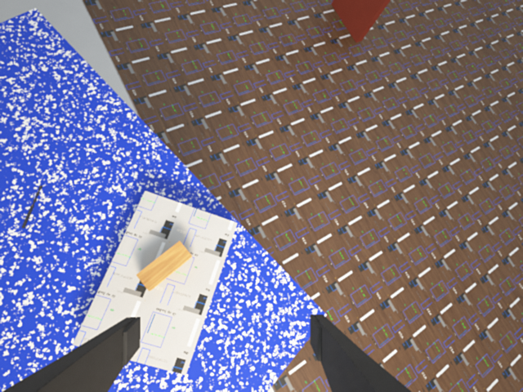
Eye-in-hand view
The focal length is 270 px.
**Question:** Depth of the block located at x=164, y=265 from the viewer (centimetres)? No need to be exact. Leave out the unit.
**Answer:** 34

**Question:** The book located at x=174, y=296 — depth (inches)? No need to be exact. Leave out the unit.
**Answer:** 14

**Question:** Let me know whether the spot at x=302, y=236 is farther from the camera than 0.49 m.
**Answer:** yes

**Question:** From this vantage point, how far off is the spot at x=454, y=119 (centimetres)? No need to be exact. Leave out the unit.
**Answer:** 147

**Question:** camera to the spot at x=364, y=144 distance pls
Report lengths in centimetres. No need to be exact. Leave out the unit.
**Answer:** 129

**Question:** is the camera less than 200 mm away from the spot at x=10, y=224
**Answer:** no

